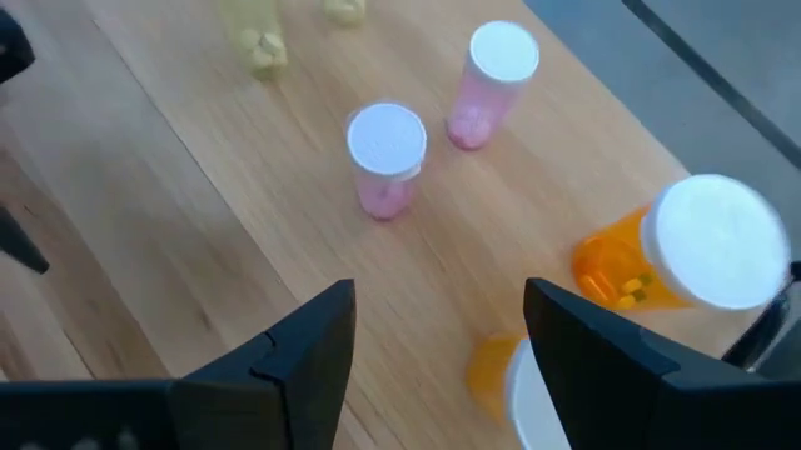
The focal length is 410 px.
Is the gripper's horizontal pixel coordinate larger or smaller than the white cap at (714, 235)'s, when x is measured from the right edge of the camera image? larger
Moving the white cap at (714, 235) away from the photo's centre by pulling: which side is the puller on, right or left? right
